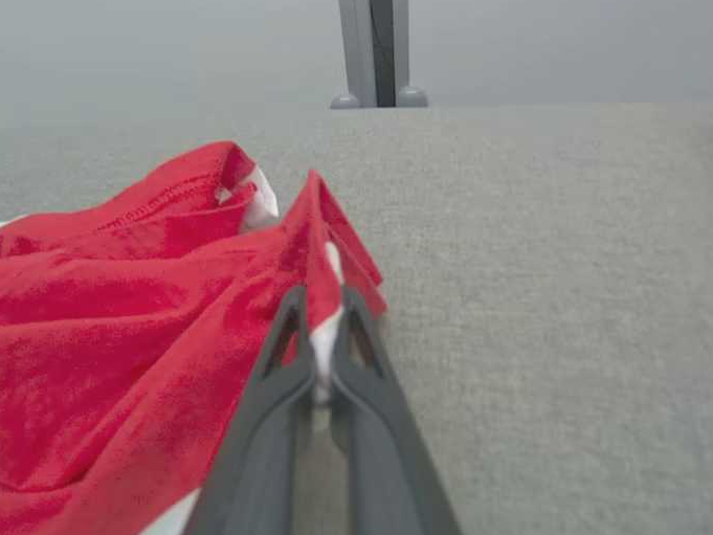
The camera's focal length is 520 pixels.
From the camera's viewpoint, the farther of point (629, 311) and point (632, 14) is point (632, 14).
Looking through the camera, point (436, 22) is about 639 mm away.
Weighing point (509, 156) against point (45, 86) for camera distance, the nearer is point (509, 156).
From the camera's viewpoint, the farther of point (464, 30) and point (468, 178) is point (464, 30).
